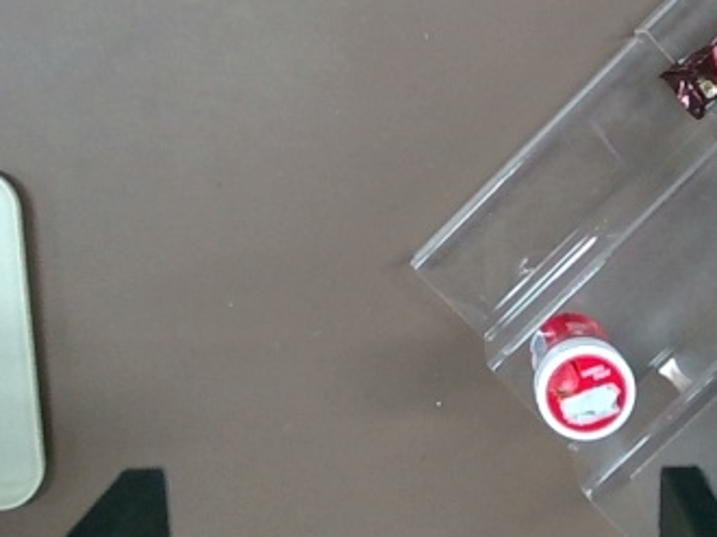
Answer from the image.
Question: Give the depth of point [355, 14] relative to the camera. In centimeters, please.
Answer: 59 centimeters

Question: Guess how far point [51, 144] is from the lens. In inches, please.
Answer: 25 inches

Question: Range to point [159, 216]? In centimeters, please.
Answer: 63 centimeters

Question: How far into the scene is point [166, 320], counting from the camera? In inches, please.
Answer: 26 inches

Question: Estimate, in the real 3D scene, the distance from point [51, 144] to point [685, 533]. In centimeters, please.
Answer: 59 centimeters

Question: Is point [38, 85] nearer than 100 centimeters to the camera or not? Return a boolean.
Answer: True

